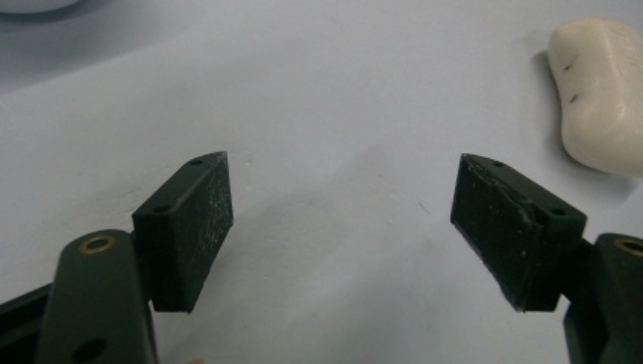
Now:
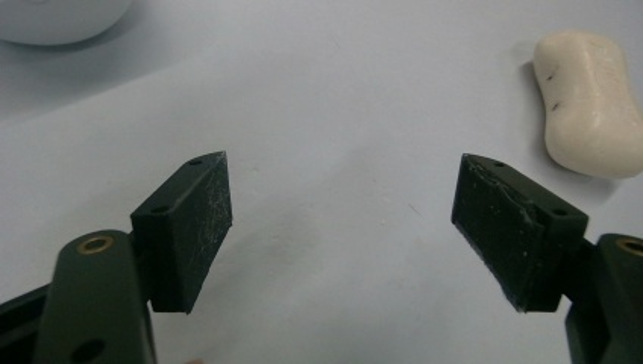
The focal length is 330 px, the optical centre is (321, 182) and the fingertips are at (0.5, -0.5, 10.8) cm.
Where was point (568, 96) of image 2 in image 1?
[588, 87]
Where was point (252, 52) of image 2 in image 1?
[248, 32]
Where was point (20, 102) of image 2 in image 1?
out of view
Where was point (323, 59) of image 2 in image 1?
[325, 43]
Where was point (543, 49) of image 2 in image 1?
[560, 37]
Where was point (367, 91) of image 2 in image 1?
[373, 78]
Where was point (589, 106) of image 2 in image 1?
[612, 98]
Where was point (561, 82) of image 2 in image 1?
[581, 72]
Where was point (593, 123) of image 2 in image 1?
[618, 116]
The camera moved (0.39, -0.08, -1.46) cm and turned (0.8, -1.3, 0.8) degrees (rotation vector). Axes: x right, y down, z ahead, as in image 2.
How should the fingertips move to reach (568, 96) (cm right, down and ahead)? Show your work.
Same point in image 1: (588, 87)
Lens distortion: small
Corrected for the turn = (588, 87) rotated by (-0.8, 1.3, -0.8) degrees = (598, 86)
Disparity in x = 598 - 568 = 30 px
Pixels from centre = 598 - 321 = 277 px
Depth = (focal length · move right - pixels from centre · move ahead) / disparity = (330 · 0.39 - 277 · (-1.46)) / 30 = (128.7 - (-404.42)) / 30 = 533.12 / 30 = 17.8 cm
Right of the camera = (x - centre x) · depth / focal length = (568 - 321) · 17.8 / 330 = 13.3 cm
Down from the camera = (y - centre y) · depth / focal length = (96 - 182) · 17.8 / 330 = -4.6 cm
Offset = (right, down, depth) - fingertips = (13.3, -4.6, 17.8) - (0.5, -0.5, 10.8) = (12.8, -4.1, 7.0) cm
Would closing now pinch that exact spot? no
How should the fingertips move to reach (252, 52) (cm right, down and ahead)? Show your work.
Same point in image 1: (248, 32)
Lens distortion: small
Corrected for the turn = (248, 32) rotated by (-0.8, 1.3, -0.8) degrees = (254, 39)
Disparity in y = 39 - 52 = -13 px
Pixels from centre = 39 - 182 = -143 px
Depth = (focal length · move down - pixels from centre · move ahead) / disparity = (330 · (-0.08) - (-143) · (-1.46)) / (-13) = (-26.4 - 208.78) / (-13) = -235.18 / (-13) = 18.1 cm
Right of the camera = (x - centre x) · depth / focal length = (252 - 321) · 18.1 / 330 = -3.8 cm
Down from the camera = (y - centre y) · depth / focal length = (52 - 182) · 18.1 / 330 = -7.1 cm
Offset = (right, down, depth) - fingertips = (-3.8, -7.1, 18.1) - (0.5, -0.5, 10.8) = (-4.3, -6.6, 7.3) cm
Would closing now pinch that exact spot? no
